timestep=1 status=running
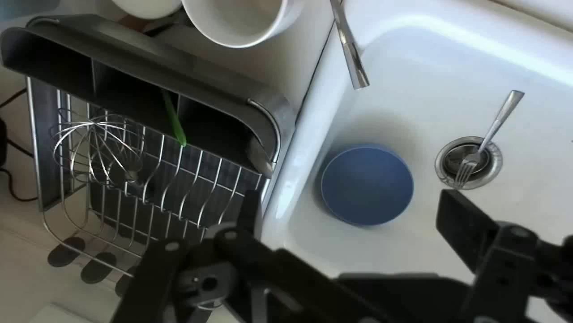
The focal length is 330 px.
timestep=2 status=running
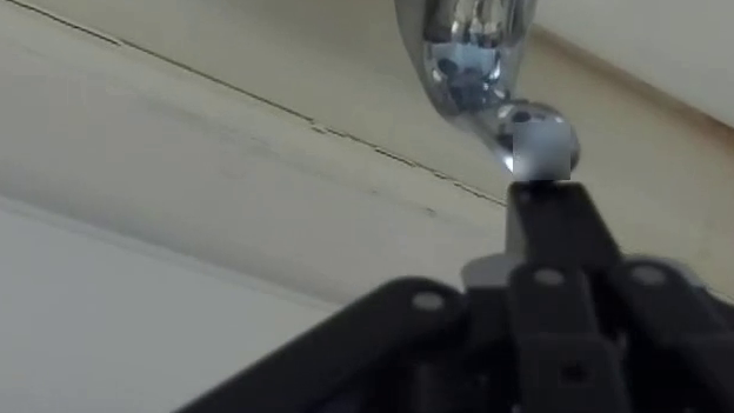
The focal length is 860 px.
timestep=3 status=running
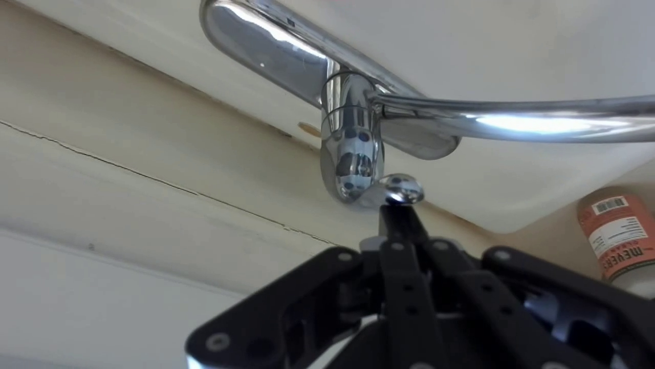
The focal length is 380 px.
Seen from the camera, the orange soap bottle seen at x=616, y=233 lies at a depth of 406 mm.
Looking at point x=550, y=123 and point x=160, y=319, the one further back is point x=160, y=319.
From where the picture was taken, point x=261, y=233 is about 344 mm away.
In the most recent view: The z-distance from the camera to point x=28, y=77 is 283 mm.
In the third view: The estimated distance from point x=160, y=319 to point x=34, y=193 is 123 mm.
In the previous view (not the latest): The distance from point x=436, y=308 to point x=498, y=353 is 12 mm.
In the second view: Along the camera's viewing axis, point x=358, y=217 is 367 mm out.
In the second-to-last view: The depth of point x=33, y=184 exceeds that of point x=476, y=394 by 168 mm.
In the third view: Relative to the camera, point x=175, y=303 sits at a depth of 267 mm.
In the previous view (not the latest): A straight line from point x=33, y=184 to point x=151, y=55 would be 70 mm long.
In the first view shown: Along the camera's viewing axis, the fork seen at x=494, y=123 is 573 mm out.
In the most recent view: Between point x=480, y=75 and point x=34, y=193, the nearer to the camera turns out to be point x=34, y=193.
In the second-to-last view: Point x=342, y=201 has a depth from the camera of 364 mm.
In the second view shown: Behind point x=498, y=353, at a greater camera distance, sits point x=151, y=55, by 211 mm.
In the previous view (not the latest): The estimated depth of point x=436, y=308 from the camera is 118 mm.
